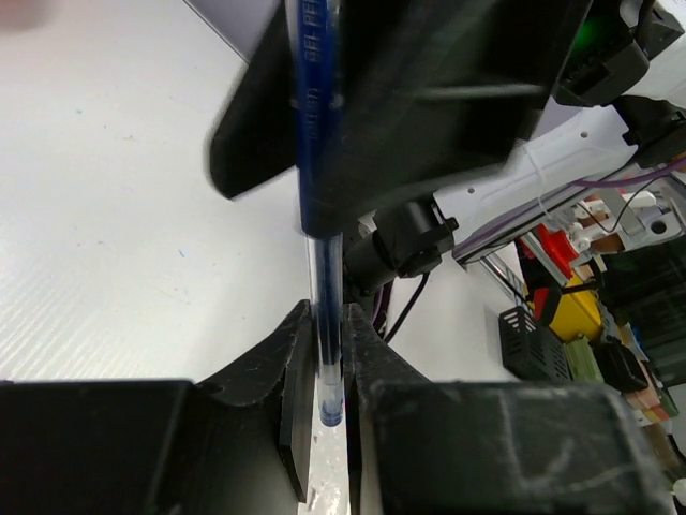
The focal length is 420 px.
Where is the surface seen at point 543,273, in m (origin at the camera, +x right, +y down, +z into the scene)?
(0.668, 0.031, 1.409)

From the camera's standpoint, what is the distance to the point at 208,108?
1.610 feet

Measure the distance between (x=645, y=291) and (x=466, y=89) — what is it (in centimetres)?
481.4

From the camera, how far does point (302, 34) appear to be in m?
0.08

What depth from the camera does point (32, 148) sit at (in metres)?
0.31

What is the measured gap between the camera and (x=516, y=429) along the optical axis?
32 millimetres

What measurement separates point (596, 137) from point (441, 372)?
1.134 ft

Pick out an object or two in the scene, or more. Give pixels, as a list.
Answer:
- blue pen (313, 161)

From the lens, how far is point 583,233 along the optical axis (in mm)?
1352

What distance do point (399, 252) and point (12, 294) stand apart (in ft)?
1.07

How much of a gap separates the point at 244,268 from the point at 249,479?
1.185 feet

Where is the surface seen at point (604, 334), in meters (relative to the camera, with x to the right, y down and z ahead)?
(2.298, 0.627, 3.703)

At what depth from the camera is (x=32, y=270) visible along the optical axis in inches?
10.76

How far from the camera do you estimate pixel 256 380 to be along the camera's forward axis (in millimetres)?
79

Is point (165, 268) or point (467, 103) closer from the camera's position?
point (467, 103)

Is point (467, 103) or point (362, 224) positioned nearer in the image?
point (467, 103)

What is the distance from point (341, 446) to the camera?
1.273ft

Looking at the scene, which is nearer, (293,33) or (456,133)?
(293,33)
